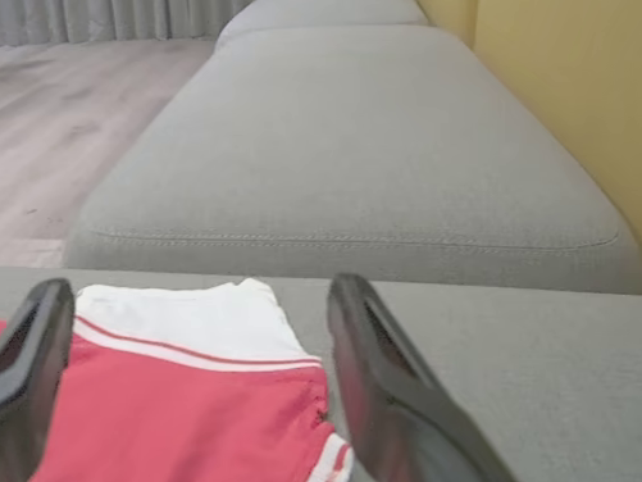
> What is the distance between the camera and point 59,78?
107.6 inches
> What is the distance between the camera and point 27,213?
56.3 inches
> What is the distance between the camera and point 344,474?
10.3 inches
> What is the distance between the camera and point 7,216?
55.7 inches
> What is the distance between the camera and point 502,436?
12.0 inches
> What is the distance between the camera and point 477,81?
40.5 inches
